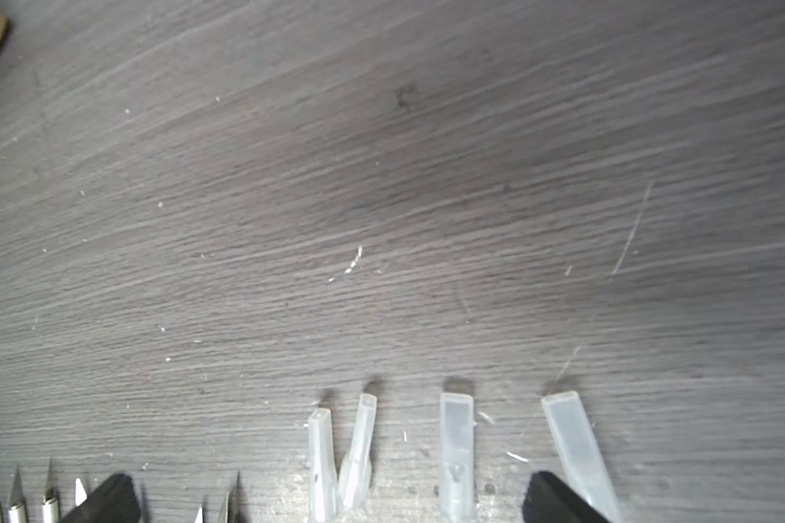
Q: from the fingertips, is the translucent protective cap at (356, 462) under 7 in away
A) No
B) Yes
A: B)
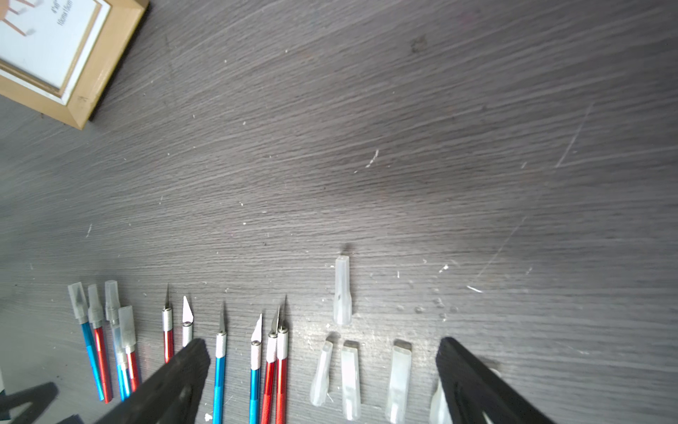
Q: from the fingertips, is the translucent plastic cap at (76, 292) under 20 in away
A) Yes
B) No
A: A)
